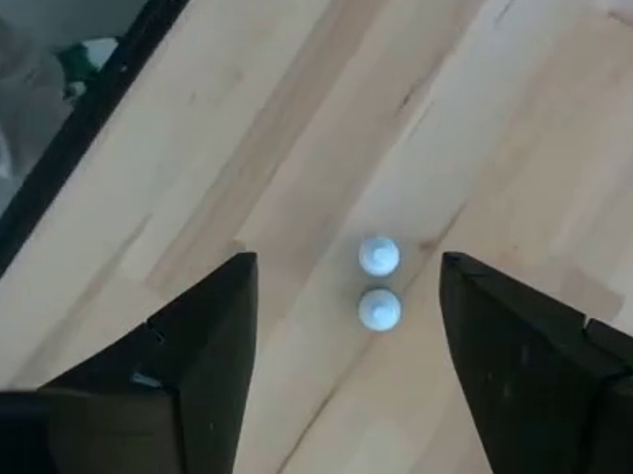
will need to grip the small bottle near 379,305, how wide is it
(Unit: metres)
About 0.018 metres
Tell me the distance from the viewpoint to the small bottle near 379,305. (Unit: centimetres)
About 22.8 centimetres
